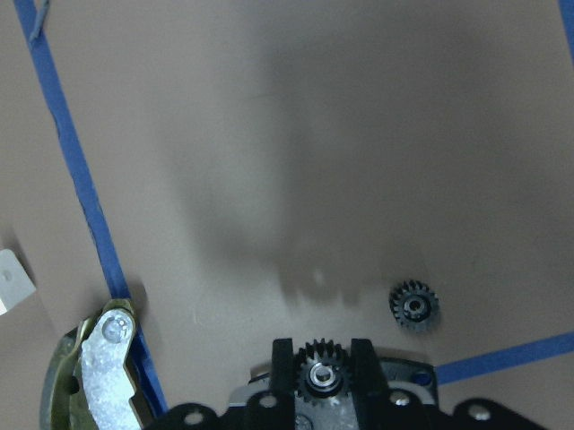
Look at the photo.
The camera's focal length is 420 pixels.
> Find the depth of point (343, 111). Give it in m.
Roughly 0.196 metres.
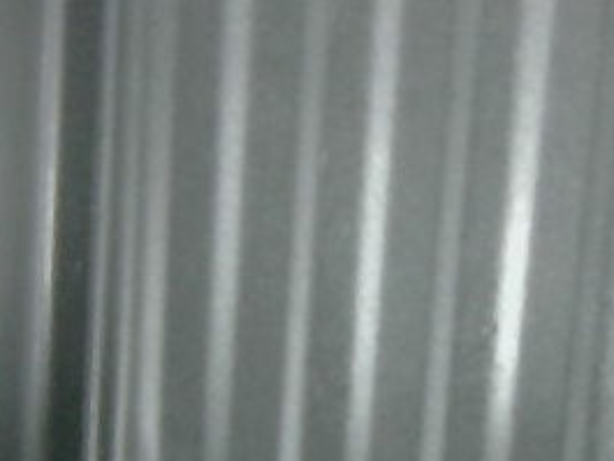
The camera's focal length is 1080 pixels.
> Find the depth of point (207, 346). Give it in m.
Roughly 0.153 metres.
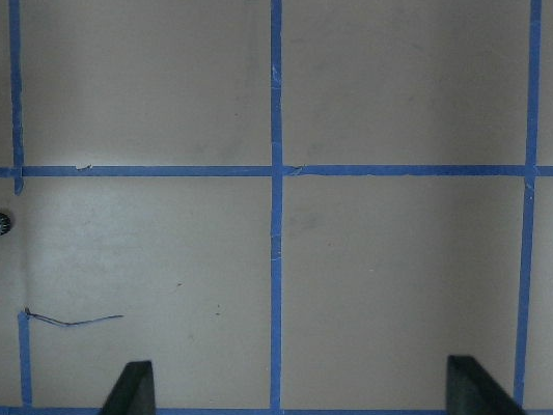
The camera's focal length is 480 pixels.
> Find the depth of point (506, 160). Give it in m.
Roughly 0.461 metres.
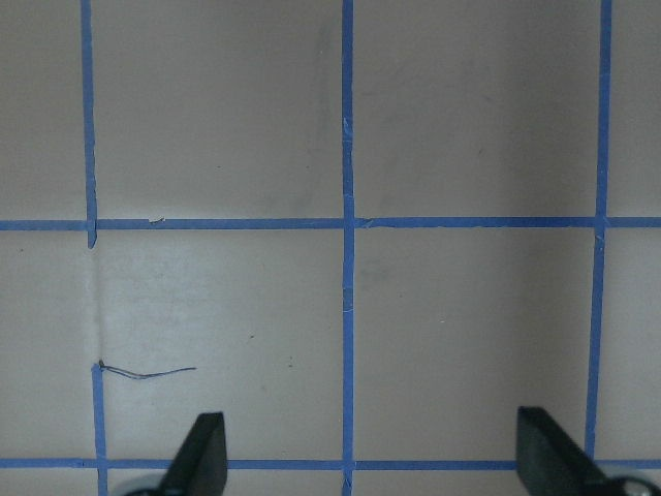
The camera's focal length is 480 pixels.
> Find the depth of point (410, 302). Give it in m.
Roughly 0.464 metres.
